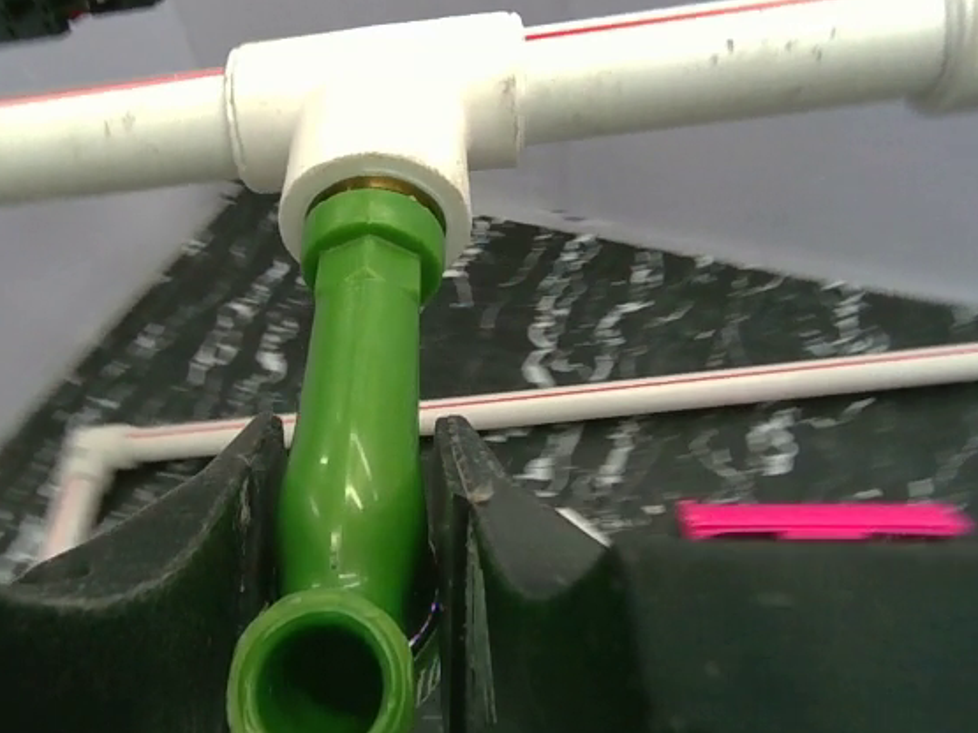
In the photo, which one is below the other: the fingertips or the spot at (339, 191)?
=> the fingertips
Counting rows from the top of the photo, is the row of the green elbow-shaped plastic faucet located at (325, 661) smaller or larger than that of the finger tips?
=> larger
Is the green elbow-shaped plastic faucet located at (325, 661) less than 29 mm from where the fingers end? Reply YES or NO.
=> NO
